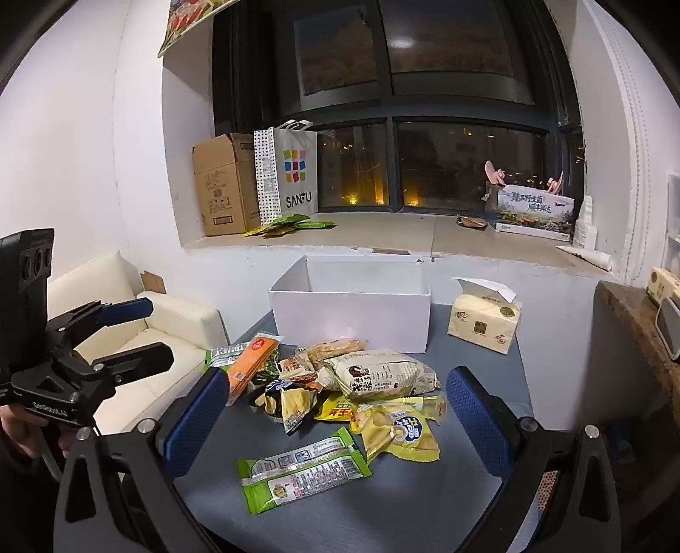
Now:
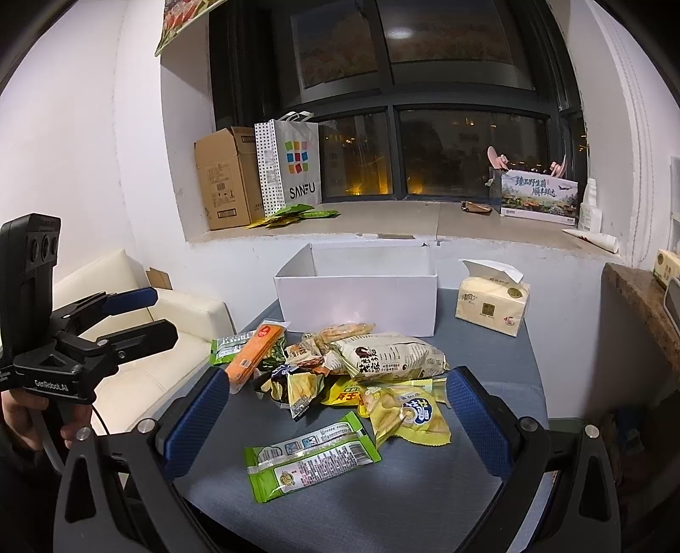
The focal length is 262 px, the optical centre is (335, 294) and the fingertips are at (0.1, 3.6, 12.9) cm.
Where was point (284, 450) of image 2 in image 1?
[277, 463]
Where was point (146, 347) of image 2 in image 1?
[143, 371]
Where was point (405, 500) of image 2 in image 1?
[396, 512]
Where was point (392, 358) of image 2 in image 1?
[384, 376]
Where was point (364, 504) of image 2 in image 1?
[355, 516]
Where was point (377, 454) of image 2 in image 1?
[368, 469]
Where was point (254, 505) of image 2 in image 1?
[248, 516]
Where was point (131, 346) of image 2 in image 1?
[127, 370]
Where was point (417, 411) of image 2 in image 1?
[407, 430]
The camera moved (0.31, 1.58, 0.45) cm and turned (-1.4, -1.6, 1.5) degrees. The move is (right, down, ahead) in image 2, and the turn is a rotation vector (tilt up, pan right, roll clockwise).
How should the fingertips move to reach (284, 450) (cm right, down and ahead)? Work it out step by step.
In image 1: (277, 463)
Lens distortion: too large to triangulate
Depth: about 26.3 cm
Right of the camera: about -6.0 cm
Down from the camera: about 18.3 cm
Offset = (right, down, depth) - fingertips = (-6.0, 18.3, 26.3) - (0.1, 3.6, 12.9) = (-6.1, 14.7, 13.4) cm
Between the fingers? no
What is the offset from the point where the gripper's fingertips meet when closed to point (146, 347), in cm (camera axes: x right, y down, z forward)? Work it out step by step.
In image 1: (143, 371)
Lens distortion: too large to triangulate
Depth: about 12.2 cm
Right of the camera: about -11.0 cm
Down from the camera: about 3.1 cm
Offset = (right, down, depth) - fingertips = (-11.0, 3.1, 12.2) - (0.1, 3.6, 12.9) = (-11.1, -0.5, -0.7) cm
Between the fingers? no
